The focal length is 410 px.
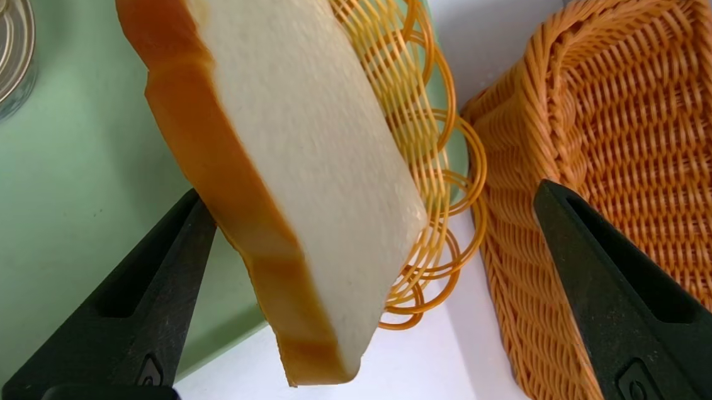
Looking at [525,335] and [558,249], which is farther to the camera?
[525,335]

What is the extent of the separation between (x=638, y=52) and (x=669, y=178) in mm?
95

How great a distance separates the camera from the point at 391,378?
0.796 ft

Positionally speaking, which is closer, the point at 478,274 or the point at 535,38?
the point at 535,38

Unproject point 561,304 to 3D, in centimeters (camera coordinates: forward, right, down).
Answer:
(21.5, 10.7, 5.5)

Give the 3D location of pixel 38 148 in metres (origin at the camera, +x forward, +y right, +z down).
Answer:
(0.145, -0.117, -0.019)

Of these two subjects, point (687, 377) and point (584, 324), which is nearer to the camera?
point (687, 377)

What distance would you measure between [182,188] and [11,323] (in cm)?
7.8

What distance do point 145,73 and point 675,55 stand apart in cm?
32.3

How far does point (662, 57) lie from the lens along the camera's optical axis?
283 millimetres

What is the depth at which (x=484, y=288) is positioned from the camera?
0.289m

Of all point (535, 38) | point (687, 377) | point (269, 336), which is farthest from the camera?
point (269, 336)

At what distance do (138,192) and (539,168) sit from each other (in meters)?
0.171

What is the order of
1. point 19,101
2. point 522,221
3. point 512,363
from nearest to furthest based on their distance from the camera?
point 19,101, point 522,221, point 512,363

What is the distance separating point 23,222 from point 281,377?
130 millimetres

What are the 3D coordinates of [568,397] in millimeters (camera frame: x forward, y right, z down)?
(250, 130, 121)

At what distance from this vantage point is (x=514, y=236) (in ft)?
0.794

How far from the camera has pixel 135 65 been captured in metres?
0.163

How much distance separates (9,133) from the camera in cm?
14.1

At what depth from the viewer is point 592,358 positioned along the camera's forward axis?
0.293ft

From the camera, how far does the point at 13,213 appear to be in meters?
0.141

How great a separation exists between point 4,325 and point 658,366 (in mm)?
192

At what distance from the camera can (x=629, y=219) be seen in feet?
1.086
